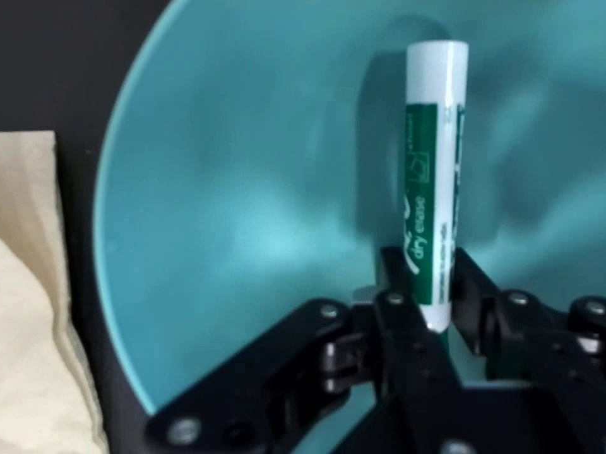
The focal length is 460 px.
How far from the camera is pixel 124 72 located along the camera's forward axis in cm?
16.5

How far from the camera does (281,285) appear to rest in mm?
169

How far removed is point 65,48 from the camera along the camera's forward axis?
0.544ft

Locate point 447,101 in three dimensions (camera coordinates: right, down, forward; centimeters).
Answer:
(4.2, -3.6, 13.1)

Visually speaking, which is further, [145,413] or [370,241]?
[145,413]

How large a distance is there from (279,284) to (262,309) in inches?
0.44

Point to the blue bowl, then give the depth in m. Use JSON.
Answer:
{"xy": [203, 190], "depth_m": 0.148}

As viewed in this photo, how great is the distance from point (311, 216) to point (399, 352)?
81mm

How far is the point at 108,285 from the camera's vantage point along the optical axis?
125 mm

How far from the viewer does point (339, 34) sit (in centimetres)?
14.3

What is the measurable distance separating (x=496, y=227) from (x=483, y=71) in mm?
54

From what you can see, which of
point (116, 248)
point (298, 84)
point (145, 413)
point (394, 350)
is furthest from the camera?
point (145, 413)

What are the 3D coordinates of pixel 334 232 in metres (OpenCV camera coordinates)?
(0.012, 0.002, 0.169)

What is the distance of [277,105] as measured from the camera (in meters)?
0.151

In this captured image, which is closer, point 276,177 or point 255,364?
point 255,364

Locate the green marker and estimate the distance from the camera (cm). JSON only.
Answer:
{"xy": [434, 183], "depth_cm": 13.6}

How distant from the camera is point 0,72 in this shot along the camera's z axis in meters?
0.171

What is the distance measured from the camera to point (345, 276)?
172 mm

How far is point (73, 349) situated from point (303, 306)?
0.389 feet
